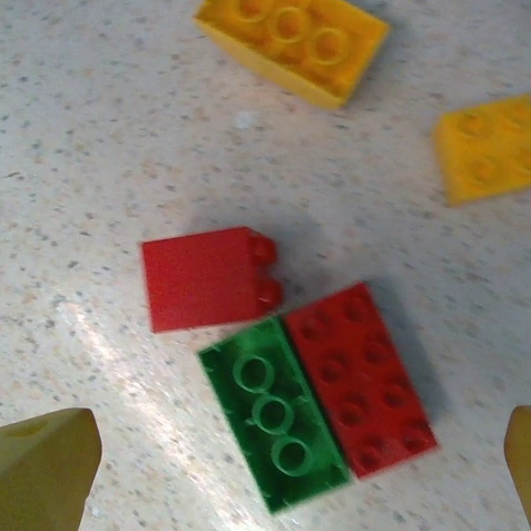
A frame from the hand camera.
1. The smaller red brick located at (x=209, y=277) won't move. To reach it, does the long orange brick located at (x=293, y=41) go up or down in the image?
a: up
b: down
b
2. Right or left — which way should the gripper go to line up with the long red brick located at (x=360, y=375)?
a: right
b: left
a
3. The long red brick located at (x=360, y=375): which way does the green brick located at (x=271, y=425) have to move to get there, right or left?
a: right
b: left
a
